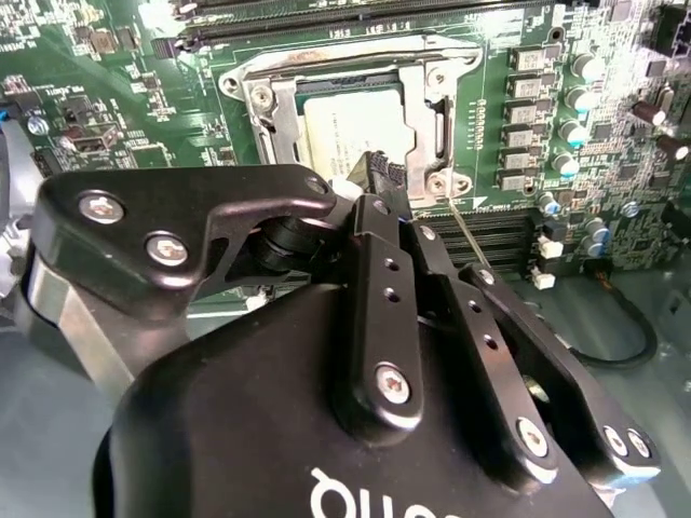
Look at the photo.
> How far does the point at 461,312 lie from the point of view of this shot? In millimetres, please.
It's roughly 97 mm from the lens.
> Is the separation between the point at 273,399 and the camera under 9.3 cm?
yes
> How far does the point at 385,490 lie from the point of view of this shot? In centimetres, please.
It's about 6.0 cm away.
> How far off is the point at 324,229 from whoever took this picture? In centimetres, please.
The depth is 11.7 cm.
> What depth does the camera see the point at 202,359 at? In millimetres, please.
Close to 64 mm.
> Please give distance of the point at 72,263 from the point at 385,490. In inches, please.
My estimate is 2.4 in.
